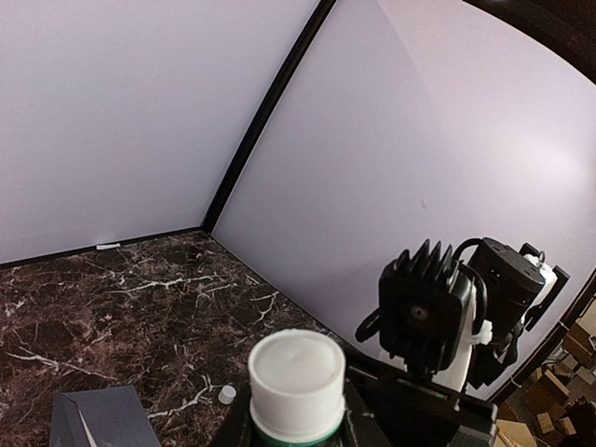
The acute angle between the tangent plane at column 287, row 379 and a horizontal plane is 35°.
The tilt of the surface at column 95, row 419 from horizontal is 1°.
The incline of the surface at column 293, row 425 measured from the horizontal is 89°.
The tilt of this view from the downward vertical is 73°.
